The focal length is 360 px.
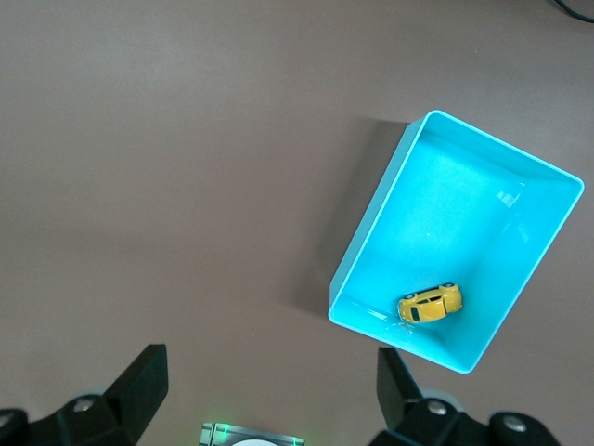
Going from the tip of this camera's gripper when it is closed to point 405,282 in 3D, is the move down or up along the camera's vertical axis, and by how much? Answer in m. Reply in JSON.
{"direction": "down", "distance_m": 0.038}

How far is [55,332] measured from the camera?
24.53 inches

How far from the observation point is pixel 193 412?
66.1cm

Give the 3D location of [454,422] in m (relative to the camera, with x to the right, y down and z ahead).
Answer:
(0.043, 0.055, 0.099)

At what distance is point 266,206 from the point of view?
22.86 inches

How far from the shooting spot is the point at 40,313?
0.616 metres

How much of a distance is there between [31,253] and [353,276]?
0.540 m

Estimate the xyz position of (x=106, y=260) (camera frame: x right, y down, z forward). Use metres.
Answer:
(-0.322, 0.060, 0.596)

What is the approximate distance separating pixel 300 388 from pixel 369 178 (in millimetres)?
397

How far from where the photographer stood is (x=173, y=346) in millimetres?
632

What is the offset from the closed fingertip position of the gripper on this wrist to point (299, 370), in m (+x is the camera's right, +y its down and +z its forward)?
(0.011, 0.203, 0.481)

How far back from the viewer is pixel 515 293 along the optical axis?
0.515 meters

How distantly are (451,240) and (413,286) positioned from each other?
0.331 ft

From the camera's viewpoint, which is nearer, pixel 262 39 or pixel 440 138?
pixel 262 39

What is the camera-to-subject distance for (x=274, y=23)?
1.714 ft

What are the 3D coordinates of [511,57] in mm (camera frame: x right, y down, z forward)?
(321, -252, 536)

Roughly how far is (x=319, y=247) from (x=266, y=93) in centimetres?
25.7

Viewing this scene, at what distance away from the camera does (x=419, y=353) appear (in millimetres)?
522

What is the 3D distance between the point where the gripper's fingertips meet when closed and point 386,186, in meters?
0.389

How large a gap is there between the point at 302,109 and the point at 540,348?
59.6cm

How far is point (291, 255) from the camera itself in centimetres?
59.9

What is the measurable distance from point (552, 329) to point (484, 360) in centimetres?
13.0

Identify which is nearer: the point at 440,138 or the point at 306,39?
the point at 306,39

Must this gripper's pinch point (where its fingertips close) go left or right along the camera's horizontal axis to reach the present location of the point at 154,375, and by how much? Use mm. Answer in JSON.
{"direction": "left", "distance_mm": 45}
